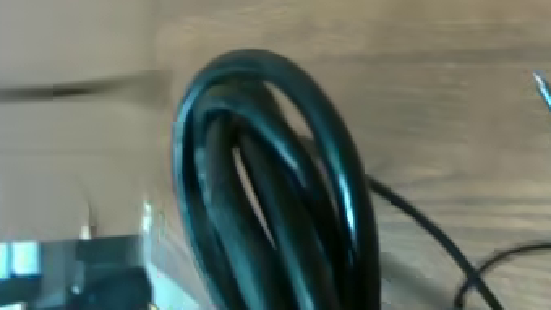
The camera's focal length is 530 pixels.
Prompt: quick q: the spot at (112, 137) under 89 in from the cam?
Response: Yes

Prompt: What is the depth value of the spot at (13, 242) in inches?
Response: 36.8

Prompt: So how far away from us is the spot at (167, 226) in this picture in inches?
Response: 36.3

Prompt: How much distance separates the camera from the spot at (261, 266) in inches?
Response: 3.0

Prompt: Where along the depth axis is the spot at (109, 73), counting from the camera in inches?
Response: 38.1

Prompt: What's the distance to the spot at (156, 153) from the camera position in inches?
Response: 38.3

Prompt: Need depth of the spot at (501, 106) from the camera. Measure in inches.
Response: 13.6

